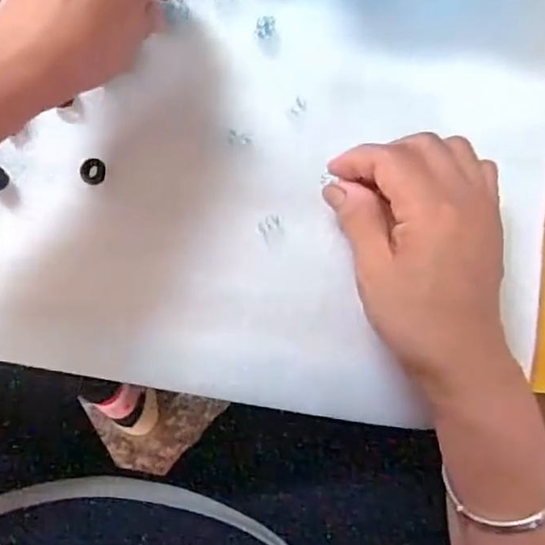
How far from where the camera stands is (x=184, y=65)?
36.0 cm

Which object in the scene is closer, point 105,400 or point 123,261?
point 123,261

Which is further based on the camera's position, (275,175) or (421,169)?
(275,175)

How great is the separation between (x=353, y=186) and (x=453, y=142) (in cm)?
5.2

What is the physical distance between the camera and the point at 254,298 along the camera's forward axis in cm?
36.0

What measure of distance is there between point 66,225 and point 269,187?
0.12m

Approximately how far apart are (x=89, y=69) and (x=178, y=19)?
0.10 metres

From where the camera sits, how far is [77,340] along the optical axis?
35.0cm

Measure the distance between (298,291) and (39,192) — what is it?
0.17m

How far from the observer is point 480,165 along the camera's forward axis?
341mm

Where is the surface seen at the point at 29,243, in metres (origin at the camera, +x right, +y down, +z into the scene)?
(-0.149, -0.018, 0.345)

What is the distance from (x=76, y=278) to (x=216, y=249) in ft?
0.29

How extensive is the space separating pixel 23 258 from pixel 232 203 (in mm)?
131

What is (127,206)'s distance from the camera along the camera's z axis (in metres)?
0.36

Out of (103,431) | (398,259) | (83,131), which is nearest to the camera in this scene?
(398,259)

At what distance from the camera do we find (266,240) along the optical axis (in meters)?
0.36

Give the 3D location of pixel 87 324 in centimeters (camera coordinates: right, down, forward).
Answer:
(-11.4, 3.3, 35.2)

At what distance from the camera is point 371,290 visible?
1.063 ft

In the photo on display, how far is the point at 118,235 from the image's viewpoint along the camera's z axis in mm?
356

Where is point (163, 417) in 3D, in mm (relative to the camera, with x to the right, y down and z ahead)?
(-154, 202, 814)

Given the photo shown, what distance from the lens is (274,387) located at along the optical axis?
1.157 ft

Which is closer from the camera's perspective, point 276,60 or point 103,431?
point 276,60

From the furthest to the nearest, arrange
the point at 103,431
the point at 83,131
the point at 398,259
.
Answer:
the point at 103,431 → the point at 83,131 → the point at 398,259
